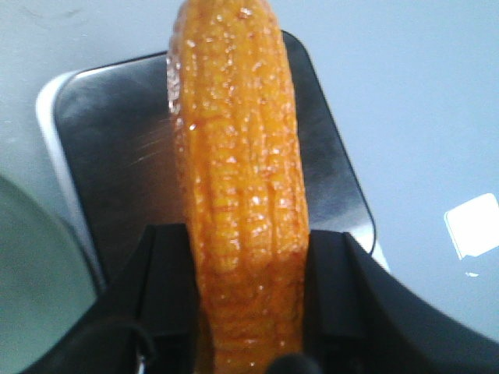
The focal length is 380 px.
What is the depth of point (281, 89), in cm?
10.5
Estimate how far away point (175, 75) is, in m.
0.104
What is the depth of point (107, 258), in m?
0.166
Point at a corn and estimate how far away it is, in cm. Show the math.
Position in the image: (231, 95)
Edge pixels: (182, 191), (303, 177)
Apparent size = √((303 − 182)² + (191 − 177)²) = 122 px
True size ≈ 3.4 cm
Depth = focal length × true size / apparent size = 380 × 3.4 / 122 = 10.6 cm
